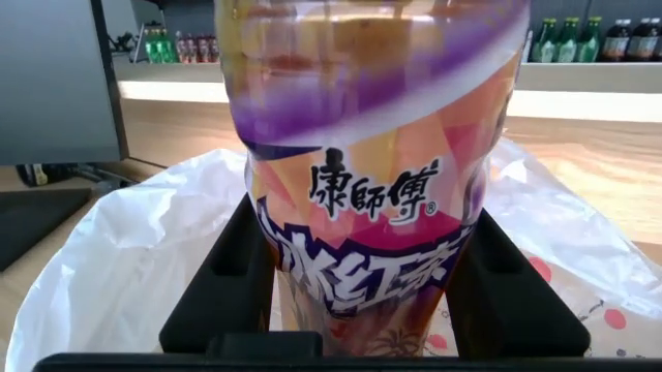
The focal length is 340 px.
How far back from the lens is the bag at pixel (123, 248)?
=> 165 millimeters.
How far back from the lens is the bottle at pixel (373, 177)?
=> 66 millimeters.
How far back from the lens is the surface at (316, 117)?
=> 61 millimeters.
